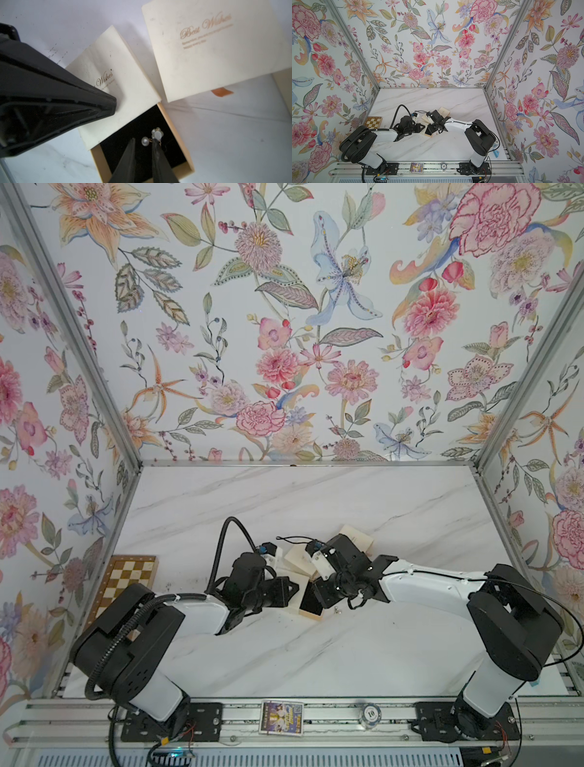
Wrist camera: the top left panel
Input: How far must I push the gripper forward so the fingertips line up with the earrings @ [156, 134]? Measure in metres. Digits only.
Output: 0.008
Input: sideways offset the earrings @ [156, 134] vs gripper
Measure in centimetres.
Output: right by 1.3
